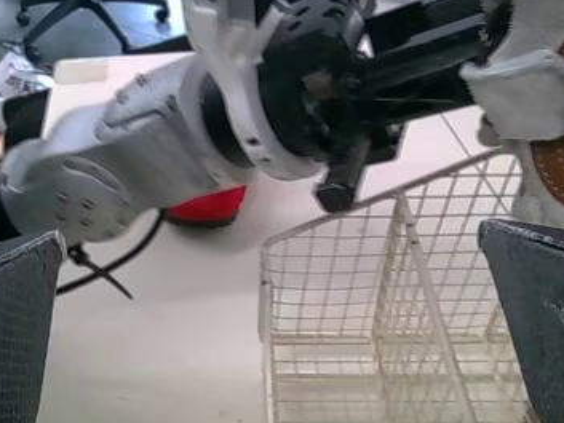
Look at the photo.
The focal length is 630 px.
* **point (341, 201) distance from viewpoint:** 20.3 cm
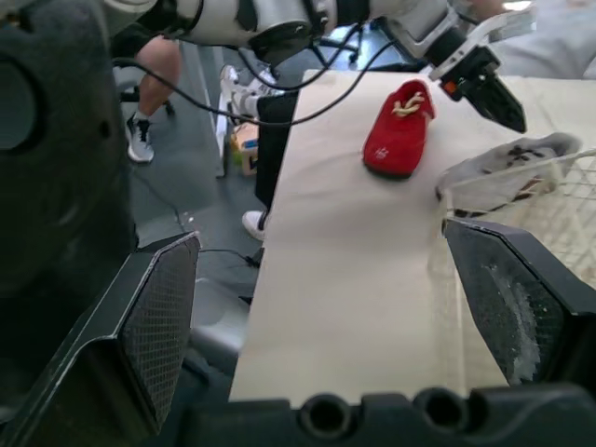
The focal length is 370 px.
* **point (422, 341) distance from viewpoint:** 31.3 cm
